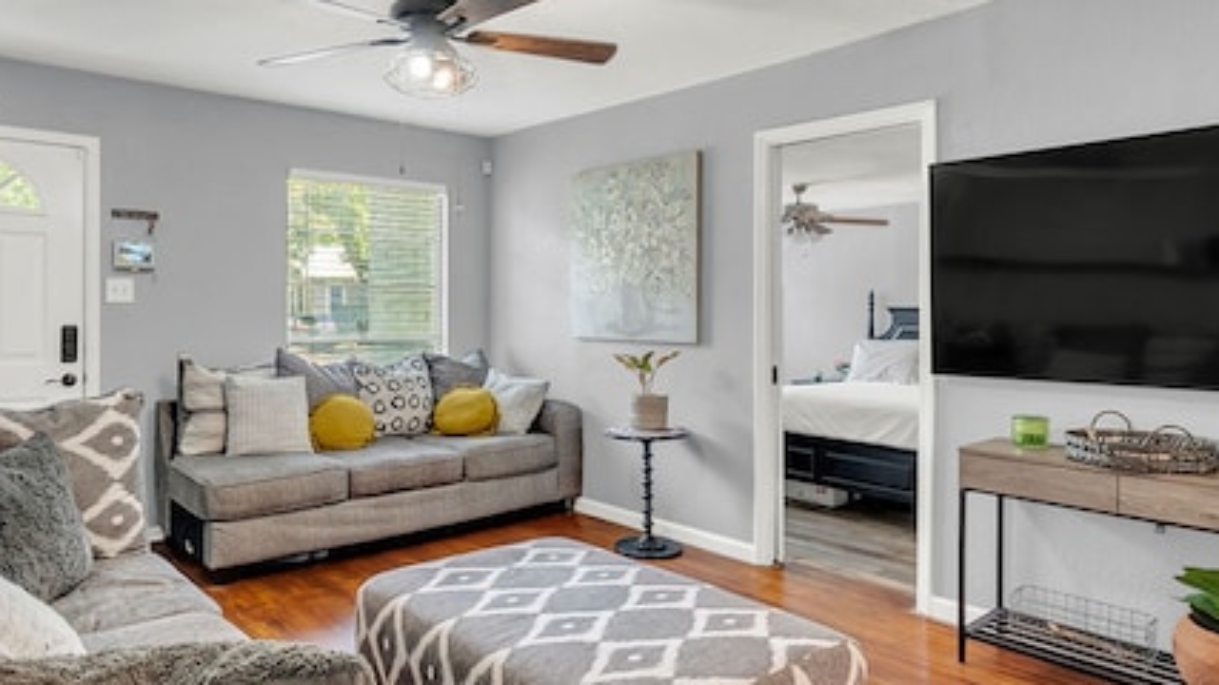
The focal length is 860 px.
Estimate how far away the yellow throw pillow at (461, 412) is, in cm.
502.3
